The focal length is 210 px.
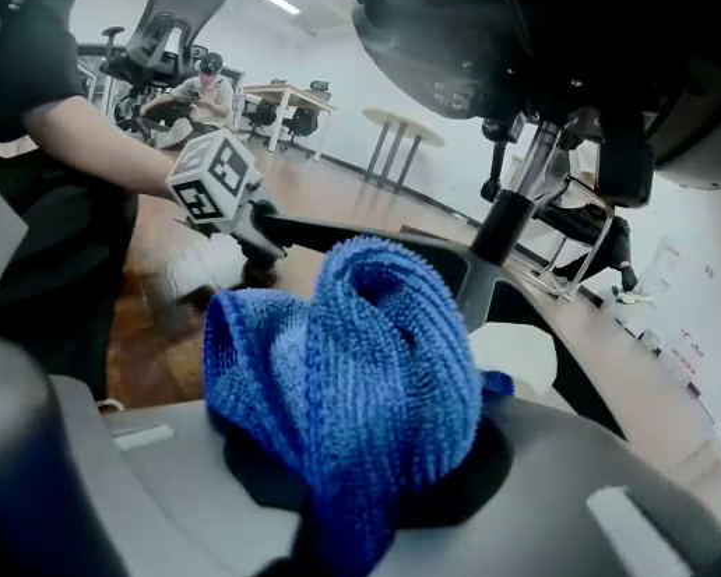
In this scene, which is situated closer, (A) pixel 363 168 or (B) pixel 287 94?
(B) pixel 287 94

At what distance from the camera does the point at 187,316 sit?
0.23 meters

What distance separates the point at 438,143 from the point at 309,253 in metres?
2.39

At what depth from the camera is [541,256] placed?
1.96 metres

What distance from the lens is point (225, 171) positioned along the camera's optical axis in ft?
0.63

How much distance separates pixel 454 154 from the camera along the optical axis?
2098 mm

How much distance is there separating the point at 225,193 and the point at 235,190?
0.049ft

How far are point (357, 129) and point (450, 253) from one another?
10.275 ft

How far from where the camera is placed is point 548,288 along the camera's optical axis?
0.99m

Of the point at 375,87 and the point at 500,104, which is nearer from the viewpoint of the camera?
the point at 500,104

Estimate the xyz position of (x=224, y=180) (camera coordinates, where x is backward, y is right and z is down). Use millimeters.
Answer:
(-193, -151, -114)

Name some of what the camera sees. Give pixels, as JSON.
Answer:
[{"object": "cloth", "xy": [351, 377]}]

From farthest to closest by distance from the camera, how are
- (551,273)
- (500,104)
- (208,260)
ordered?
(551,273), (208,260), (500,104)

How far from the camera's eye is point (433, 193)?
2.39m

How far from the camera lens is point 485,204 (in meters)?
2.15

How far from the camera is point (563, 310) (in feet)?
2.71

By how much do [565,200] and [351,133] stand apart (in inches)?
107.93

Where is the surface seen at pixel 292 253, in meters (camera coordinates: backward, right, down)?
(-0.436, -0.144, -0.073)
